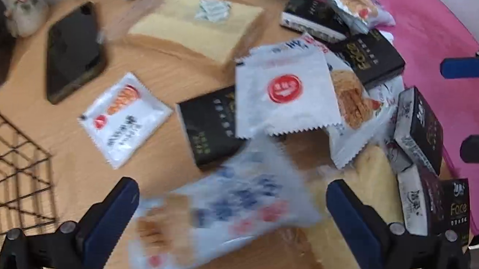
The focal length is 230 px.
The red circle seen at (285,88) measures 22 mm across.
The red circle seen at (285,88) is at a depth of 138 mm.
Looking at the phone seen at (76,59) and the white cracker packet seen at (122,118), the camera sits closer to the white cracker packet.
